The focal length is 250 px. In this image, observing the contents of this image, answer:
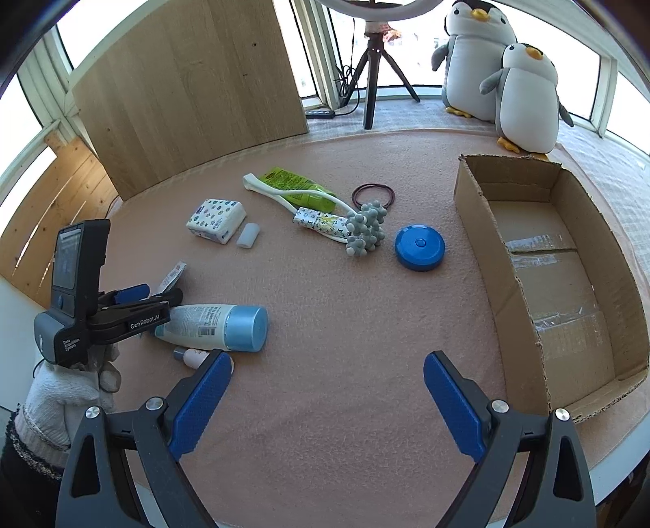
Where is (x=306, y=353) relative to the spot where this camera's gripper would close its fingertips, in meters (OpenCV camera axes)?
(-0.018, 0.024, 0.079)

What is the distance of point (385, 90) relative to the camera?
442mm

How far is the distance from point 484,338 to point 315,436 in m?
0.160

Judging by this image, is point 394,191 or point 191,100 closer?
point 394,191

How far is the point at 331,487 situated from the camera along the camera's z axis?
0.477ft

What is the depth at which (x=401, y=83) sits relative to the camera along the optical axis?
0.429 meters

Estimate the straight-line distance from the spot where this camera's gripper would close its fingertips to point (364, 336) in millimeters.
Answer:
82

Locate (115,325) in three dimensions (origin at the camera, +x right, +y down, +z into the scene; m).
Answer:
(-0.167, 0.035, 0.145)

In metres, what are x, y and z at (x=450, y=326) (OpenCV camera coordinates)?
(0.105, 0.038, 0.192)

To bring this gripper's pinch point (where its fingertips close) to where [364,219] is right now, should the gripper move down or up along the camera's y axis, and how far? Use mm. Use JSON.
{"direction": "up", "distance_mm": 91}

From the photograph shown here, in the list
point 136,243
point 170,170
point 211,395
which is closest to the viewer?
point 211,395

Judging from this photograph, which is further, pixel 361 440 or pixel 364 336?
pixel 364 336

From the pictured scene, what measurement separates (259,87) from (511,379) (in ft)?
1.755

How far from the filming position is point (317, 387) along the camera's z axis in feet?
0.628

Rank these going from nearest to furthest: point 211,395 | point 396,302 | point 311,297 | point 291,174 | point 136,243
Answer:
point 211,395, point 396,302, point 311,297, point 291,174, point 136,243

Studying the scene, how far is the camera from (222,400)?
0.650 feet

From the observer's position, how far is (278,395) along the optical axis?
0.635 feet

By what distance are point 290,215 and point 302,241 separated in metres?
0.049

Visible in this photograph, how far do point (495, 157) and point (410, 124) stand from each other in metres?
0.231

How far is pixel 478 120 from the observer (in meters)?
0.354

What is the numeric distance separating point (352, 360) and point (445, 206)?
0.652 ft

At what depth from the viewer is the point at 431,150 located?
316 millimetres

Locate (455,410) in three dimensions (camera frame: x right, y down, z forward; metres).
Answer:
(0.047, 0.047, 0.074)

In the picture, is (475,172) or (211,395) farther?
(475,172)

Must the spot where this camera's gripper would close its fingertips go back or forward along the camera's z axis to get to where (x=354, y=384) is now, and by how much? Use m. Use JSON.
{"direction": "forward", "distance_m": 0.058}

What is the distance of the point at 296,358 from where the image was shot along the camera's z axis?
20.8 cm
